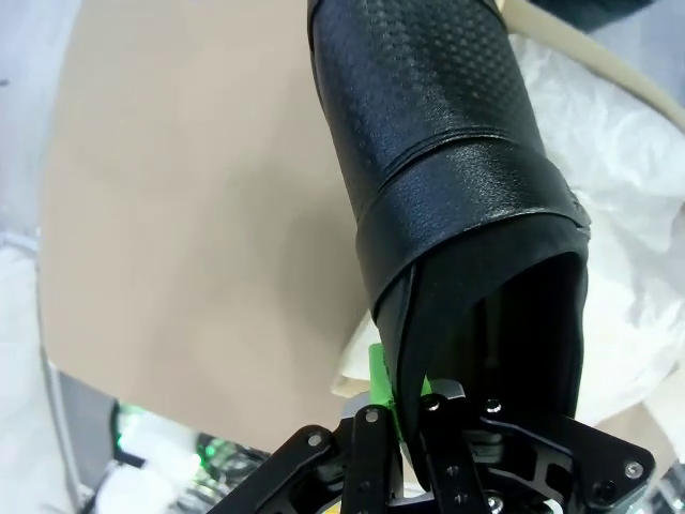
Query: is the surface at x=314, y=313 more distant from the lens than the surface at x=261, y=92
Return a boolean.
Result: true
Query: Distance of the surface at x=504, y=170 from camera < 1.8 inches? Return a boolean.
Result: false
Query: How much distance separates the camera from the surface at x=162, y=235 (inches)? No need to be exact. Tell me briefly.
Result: Estimated at 16 inches.
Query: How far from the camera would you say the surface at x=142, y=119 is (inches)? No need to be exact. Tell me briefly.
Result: About 14 inches.
